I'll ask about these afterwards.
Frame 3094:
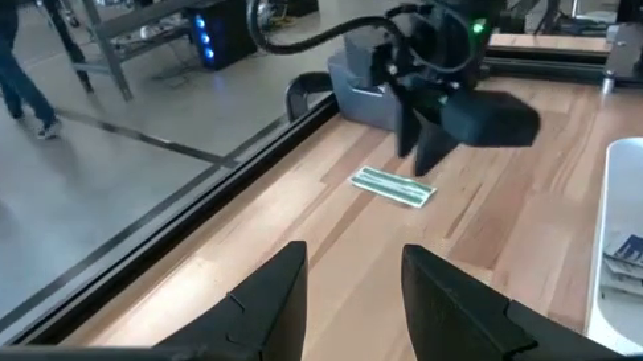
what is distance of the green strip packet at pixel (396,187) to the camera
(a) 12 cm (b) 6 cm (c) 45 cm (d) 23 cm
c
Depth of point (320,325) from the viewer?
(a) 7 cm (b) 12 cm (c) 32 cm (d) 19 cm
c
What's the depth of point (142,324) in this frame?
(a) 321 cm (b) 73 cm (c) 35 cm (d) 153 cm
c
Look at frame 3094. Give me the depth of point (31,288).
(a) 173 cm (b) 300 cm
a
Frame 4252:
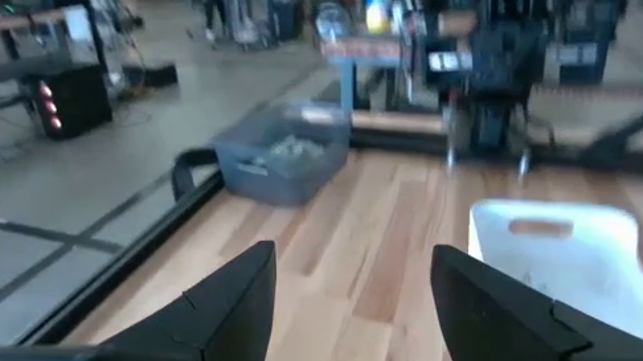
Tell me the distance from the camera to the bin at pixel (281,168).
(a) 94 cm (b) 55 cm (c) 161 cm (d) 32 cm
b
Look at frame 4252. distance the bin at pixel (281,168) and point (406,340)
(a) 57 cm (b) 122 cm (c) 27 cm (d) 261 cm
c
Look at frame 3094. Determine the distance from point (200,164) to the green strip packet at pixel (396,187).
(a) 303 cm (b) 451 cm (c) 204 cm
c
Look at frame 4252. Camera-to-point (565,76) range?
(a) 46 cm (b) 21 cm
a
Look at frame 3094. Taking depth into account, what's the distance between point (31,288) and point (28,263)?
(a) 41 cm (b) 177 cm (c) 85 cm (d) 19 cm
d
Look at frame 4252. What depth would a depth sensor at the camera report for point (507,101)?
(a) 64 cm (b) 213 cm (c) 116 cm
a
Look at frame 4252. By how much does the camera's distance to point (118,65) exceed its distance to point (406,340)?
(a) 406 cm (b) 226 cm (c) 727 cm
a
